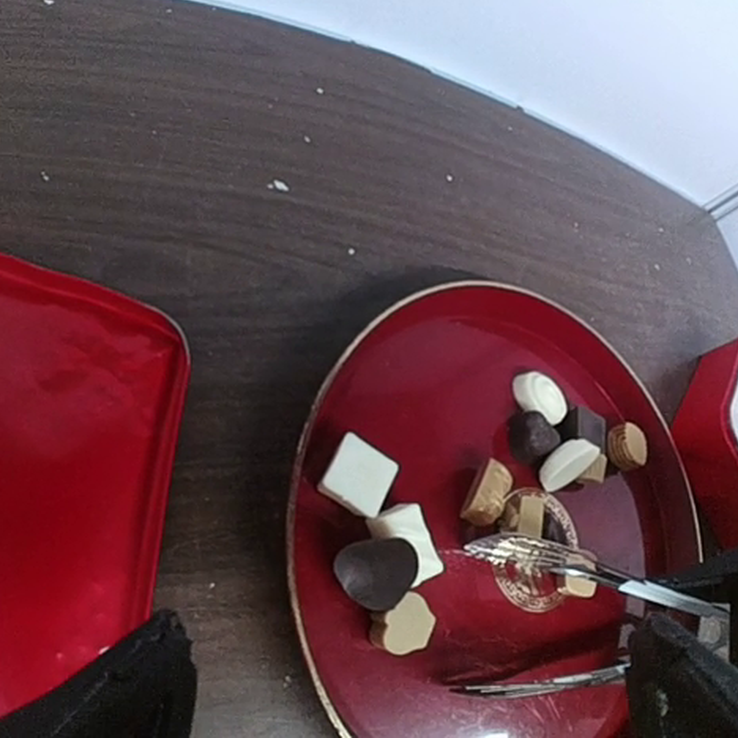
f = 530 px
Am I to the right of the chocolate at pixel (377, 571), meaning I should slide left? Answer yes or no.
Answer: Yes.
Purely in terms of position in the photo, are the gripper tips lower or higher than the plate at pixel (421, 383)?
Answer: Lower.
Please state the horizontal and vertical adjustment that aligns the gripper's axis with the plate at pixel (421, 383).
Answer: Right 0.5 centimeters, down 3.0 centimeters.
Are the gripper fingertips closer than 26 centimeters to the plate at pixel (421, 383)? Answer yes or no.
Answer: Yes.
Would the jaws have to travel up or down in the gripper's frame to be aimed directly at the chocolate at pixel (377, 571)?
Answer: Down.
